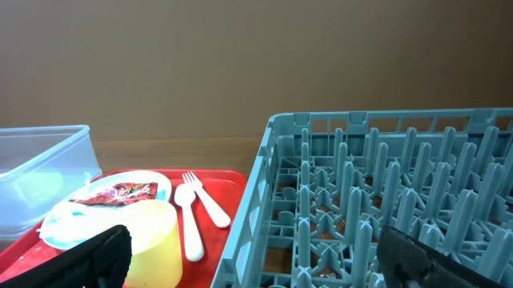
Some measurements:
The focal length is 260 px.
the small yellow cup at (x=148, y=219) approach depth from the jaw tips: 15.3 centimetres.
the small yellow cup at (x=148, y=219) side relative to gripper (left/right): Left.
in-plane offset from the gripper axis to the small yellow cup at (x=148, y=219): Left: 11.7 centimetres; down: 12.5 centimetres.
